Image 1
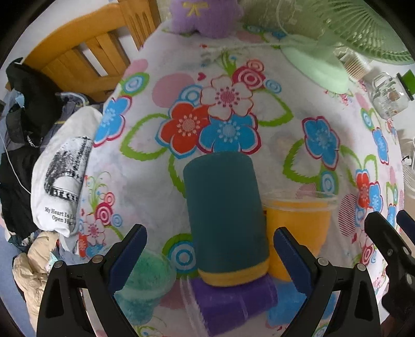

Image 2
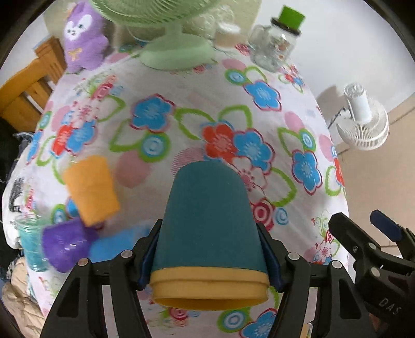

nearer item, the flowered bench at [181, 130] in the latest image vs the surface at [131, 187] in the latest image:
The surface at [131, 187] in the latest image.
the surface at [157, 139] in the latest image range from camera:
9 inches.
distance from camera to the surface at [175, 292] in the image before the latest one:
6 inches.
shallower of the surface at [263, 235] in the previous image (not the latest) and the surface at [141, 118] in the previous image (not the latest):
The surface at [263, 235] in the previous image (not the latest).
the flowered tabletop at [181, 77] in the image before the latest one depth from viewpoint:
8 inches.
